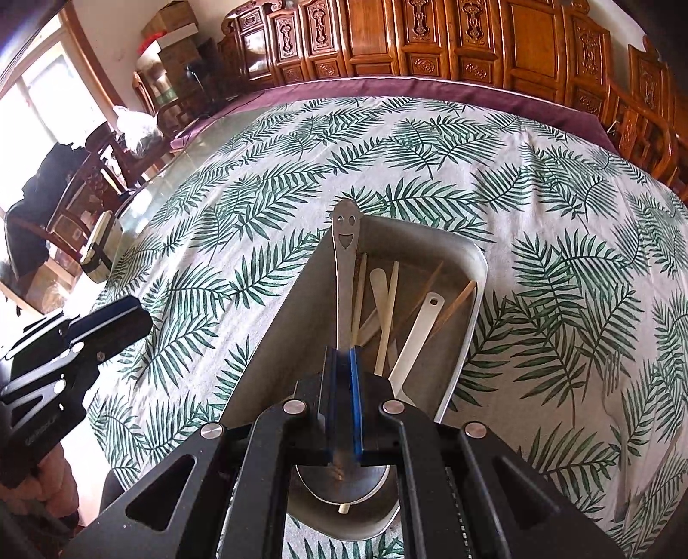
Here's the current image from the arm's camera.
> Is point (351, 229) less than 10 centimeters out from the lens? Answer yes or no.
no
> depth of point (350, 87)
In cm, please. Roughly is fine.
Around 81 centimeters.
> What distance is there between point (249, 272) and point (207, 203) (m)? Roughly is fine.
That's roughly 0.20 meters.
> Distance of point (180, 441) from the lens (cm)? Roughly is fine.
Somewhere near 19 centimeters.
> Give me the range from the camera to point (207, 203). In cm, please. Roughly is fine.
Around 37 centimeters.
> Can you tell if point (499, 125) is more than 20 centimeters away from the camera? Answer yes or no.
yes
